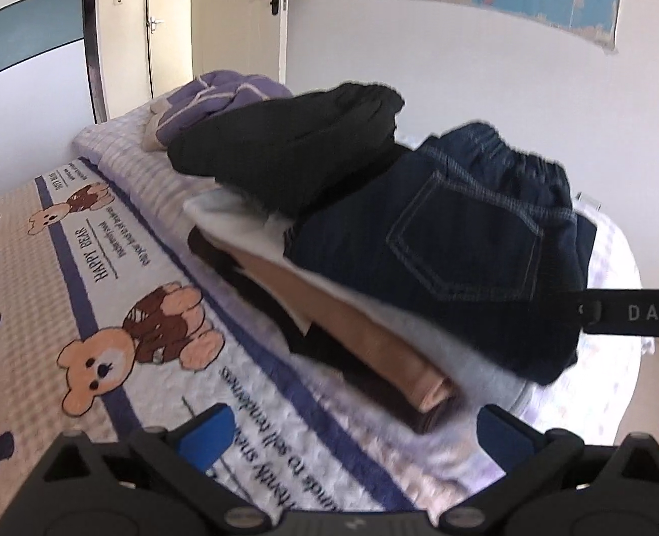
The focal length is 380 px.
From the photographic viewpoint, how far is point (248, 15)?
1.70 m

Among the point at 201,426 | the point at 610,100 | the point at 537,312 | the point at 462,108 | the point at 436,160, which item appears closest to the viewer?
the point at 201,426

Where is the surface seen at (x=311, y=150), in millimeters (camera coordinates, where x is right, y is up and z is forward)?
(-16, 102, 315)

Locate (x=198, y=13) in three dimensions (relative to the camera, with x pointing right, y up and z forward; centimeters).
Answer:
(-87.5, 169.8, 196.2)

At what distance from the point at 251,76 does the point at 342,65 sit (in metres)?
0.95

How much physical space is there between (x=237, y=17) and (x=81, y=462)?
2.30 m

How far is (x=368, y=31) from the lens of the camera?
142.6 cm

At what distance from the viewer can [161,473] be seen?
0.217 feet

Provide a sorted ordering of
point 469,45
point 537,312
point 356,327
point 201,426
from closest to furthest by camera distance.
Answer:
1. point 201,426
2. point 537,312
3. point 356,327
4. point 469,45

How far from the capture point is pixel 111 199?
77.1 cm

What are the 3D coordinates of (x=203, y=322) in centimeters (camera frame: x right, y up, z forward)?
(-16.1, -6.6, 46.0)

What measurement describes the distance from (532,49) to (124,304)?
1.38 metres

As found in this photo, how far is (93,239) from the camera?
63.9 cm

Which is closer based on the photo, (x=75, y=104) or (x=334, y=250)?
(x=334, y=250)

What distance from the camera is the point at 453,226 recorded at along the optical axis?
262 millimetres

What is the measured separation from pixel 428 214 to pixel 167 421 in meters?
0.32

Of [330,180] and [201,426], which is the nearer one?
[201,426]

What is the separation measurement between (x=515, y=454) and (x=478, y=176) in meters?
0.29

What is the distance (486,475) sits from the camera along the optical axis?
0.876 feet

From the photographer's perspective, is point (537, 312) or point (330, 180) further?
point (330, 180)

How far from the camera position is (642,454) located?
0.195 ft

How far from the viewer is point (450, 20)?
1.17 meters

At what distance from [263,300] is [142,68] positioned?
3537mm
